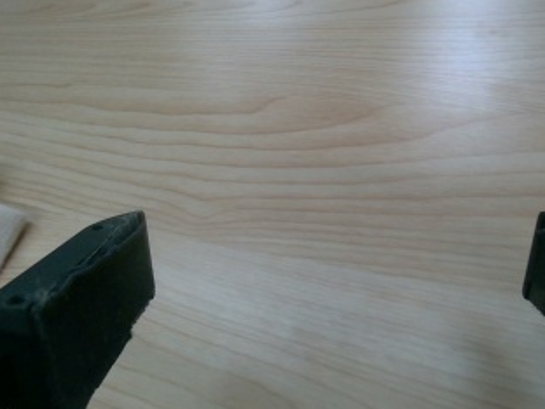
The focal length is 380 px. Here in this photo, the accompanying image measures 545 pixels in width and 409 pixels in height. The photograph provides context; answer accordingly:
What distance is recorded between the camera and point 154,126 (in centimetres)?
19.8

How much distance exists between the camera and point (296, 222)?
14.5cm

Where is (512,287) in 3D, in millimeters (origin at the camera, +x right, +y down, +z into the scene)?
(76, 26, 113)

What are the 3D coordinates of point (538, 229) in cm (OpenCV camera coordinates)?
(5.7, 0.5, 7.6)

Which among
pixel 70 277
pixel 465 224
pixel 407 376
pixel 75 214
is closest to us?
pixel 70 277

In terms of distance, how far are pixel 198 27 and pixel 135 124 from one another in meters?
0.09

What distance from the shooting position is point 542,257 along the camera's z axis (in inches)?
2.98

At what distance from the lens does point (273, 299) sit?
12.9 centimetres

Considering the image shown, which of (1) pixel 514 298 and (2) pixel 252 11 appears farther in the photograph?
(2) pixel 252 11

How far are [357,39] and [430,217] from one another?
0.12m

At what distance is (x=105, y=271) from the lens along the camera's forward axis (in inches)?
2.91

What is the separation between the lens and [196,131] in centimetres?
18.9

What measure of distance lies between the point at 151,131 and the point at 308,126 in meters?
0.08

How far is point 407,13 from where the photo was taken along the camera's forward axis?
0.705 feet

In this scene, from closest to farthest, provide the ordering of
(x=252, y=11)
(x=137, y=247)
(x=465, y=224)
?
(x=137, y=247) → (x=465, y=224) → (x=252, y=11)

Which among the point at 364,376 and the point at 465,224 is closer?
the point at 364,376

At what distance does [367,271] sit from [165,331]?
0.07 meters

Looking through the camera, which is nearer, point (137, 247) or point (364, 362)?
point (137, 247)

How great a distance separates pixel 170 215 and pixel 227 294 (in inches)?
1.82

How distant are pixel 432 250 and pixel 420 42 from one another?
0.414 ft

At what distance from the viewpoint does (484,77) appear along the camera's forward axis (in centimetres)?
17.0

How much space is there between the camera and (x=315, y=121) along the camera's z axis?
176 millimetres

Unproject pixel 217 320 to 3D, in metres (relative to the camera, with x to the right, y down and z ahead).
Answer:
(-0.018, 0.039, 0.129)
